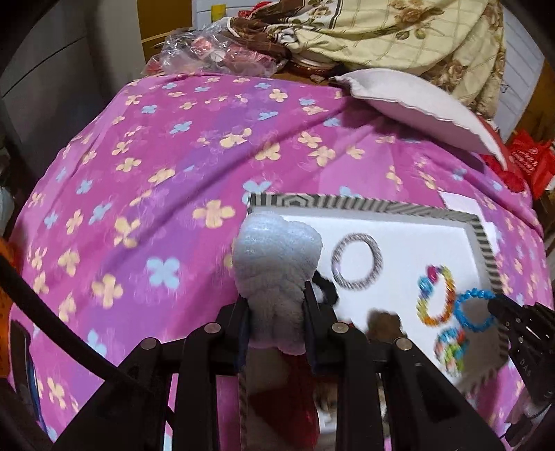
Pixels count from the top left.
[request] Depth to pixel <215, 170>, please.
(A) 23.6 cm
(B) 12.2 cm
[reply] (A)
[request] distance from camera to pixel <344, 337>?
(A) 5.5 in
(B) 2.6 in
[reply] (B)
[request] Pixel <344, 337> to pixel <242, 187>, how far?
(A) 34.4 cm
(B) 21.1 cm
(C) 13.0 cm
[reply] (B)
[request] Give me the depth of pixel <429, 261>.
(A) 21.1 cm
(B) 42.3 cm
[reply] (A)
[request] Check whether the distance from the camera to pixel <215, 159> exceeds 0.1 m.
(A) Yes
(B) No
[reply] (A)
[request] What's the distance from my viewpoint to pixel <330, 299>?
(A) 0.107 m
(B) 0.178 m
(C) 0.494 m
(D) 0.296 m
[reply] (B)
